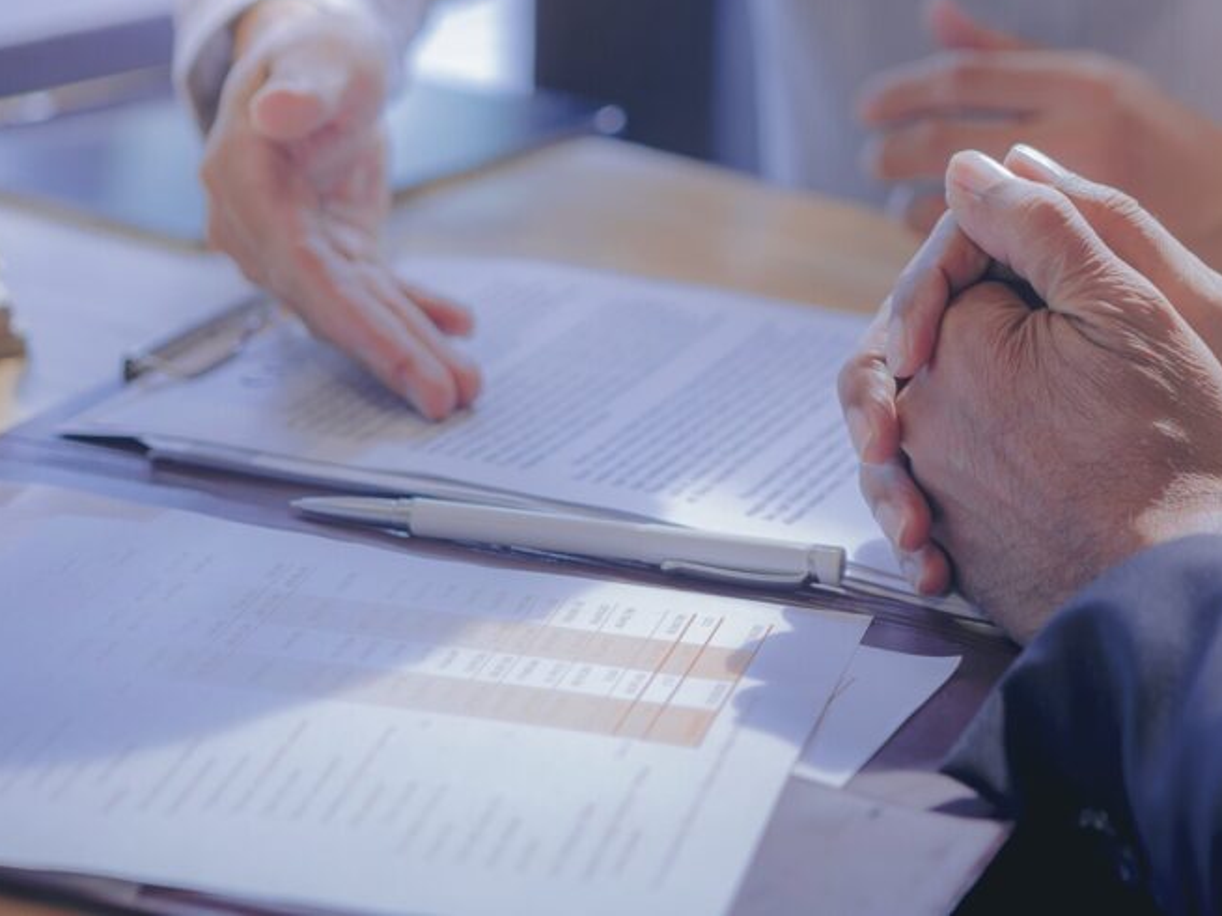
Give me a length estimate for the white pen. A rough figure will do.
End to end, the white pen spans about 15 centimeters.
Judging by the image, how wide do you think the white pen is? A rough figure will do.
The physical width of the white pen comes out to 1 centimeter.
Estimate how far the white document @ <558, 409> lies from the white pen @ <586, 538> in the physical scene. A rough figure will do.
A string stretched from the white pen @ <586, 538> to the white document @ <558, 409> would measure 9 centimeters.
